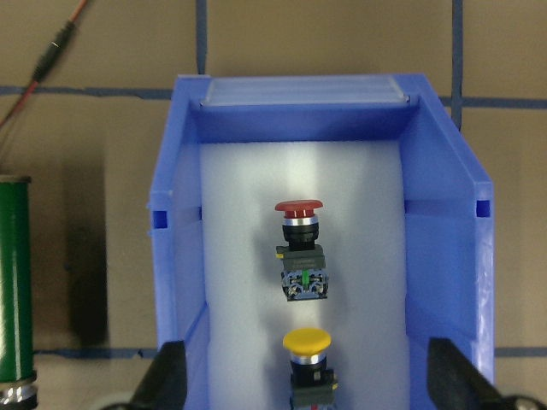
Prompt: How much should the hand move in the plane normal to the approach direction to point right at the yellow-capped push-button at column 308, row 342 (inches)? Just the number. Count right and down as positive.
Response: [0.6, 2.6]

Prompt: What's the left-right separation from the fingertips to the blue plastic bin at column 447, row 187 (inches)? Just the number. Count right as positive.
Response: 4.1

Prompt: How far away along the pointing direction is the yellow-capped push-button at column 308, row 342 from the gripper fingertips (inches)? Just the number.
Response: 5.8

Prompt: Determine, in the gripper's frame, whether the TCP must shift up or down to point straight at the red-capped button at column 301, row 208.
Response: up

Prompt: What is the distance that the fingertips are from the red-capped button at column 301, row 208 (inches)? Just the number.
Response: 6.1

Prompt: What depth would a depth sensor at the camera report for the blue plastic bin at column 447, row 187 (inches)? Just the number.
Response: 10.6

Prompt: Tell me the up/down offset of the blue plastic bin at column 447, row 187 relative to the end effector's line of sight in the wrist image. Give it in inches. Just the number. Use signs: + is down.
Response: -2.2

